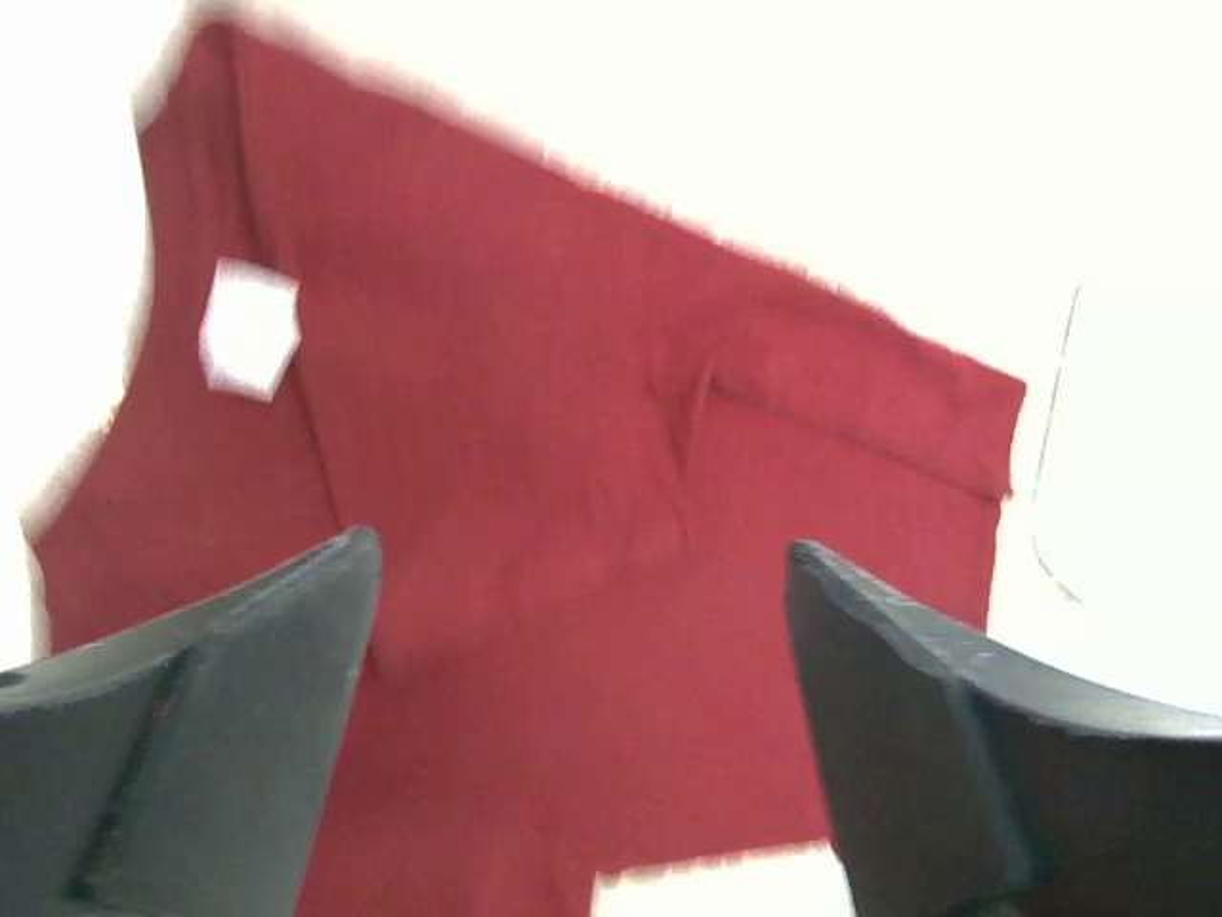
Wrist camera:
> Which half of a non-mirrored copy of this photo contains the small white label seen at 249,333, right or left?
left
> To set a cup down as far from the small white label seen at 249,333 as possible, which side of the image should it go on, right or left?
right
